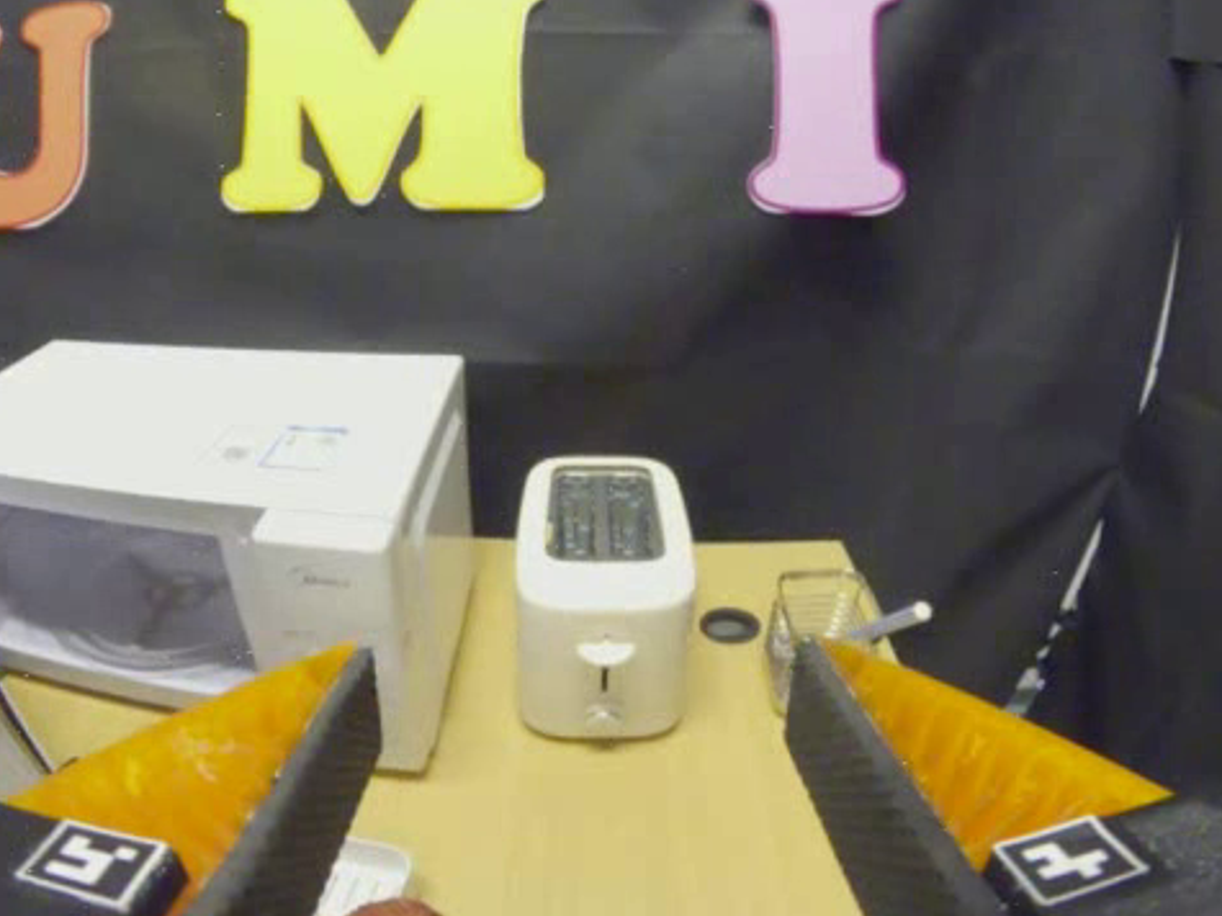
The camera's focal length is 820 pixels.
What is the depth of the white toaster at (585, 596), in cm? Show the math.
Physical size ≈ 11.7 cm
Edges: (518, 596), (693, 596)
Size in pixels = 693 - 518 = 175 px
Distance = focal length · physical size / size in pixels = 820 · 11.7 / 175 = 54.8 cm
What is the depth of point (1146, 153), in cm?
76.4
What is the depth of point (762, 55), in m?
0.796
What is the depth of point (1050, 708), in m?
0.995
